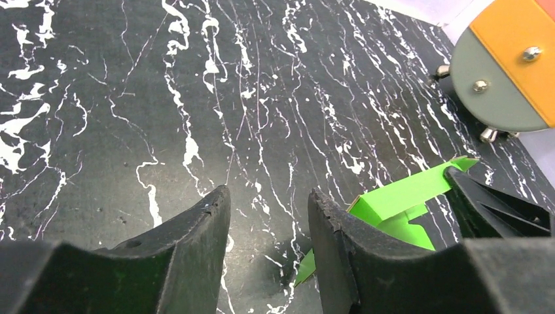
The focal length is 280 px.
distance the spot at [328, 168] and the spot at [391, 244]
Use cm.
23.9 cm
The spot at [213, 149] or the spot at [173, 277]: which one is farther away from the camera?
the spot at [213, 149]
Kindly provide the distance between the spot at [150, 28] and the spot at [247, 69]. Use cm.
11.0 cm
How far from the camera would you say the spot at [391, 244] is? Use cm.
7.5 cm
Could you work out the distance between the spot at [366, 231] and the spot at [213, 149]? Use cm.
19.2 cm
